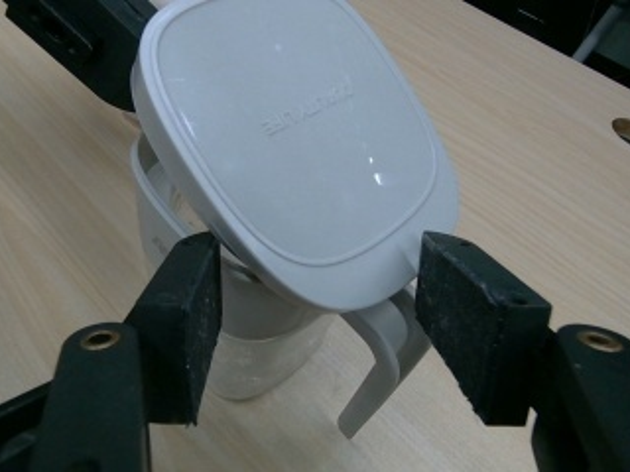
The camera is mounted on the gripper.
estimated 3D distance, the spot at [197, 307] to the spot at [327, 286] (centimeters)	4
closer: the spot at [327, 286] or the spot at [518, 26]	spot at [327, 286]
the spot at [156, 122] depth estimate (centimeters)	9
